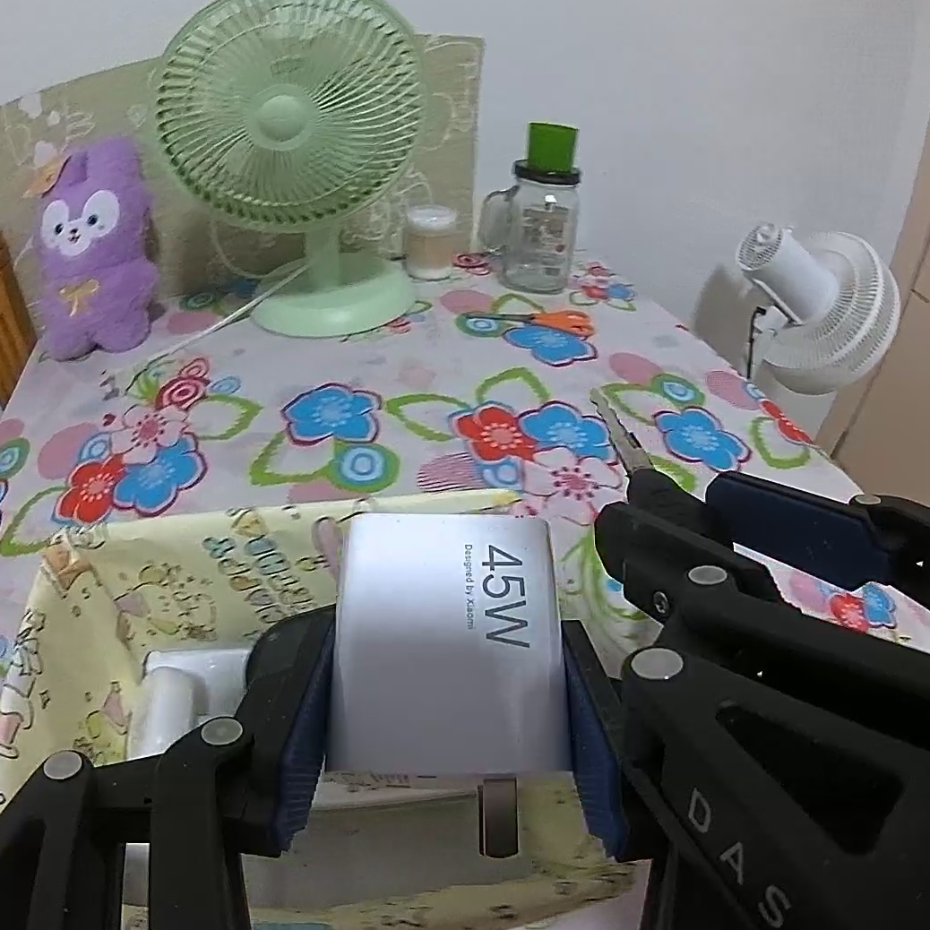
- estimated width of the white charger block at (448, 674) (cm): 4.3
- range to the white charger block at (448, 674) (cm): 9.8
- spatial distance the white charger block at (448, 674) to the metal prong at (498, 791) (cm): 2.5
